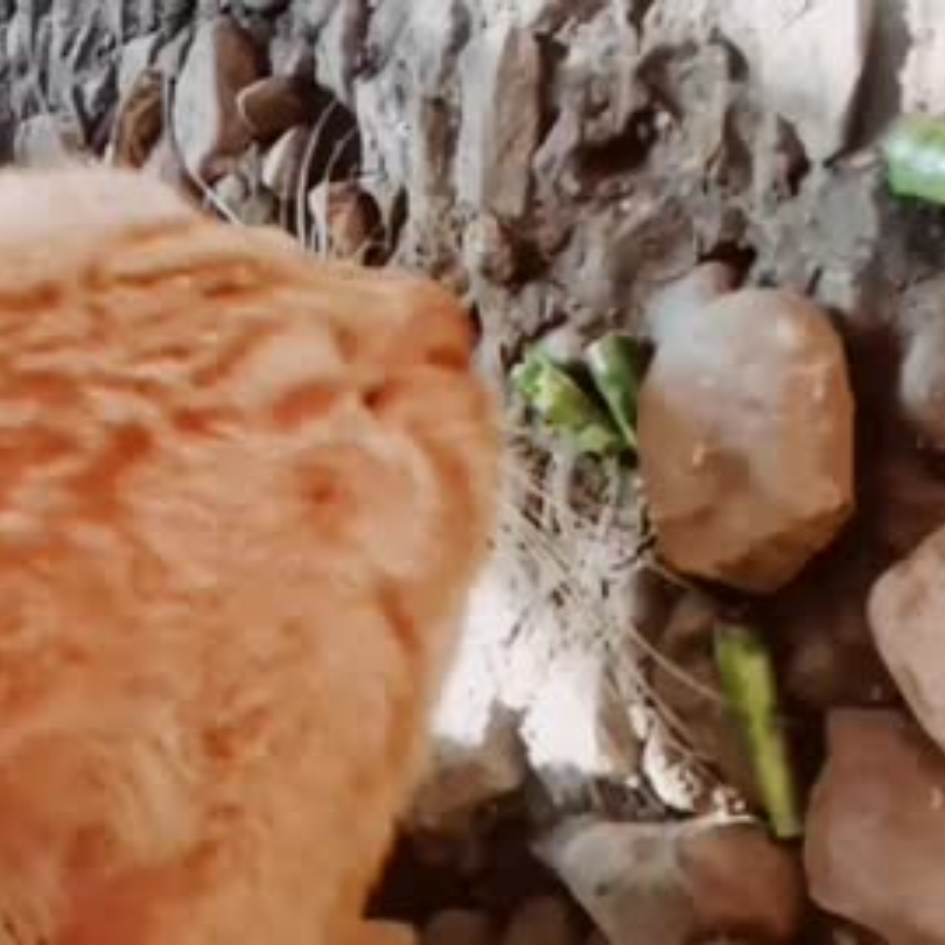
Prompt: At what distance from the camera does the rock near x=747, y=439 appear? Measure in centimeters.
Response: 67.6 cm

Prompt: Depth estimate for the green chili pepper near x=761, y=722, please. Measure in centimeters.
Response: 69.0 cm

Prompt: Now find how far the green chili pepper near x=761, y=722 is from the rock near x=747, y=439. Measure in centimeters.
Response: 6.1 cm

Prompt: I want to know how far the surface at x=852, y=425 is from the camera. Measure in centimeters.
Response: 66.7 cm

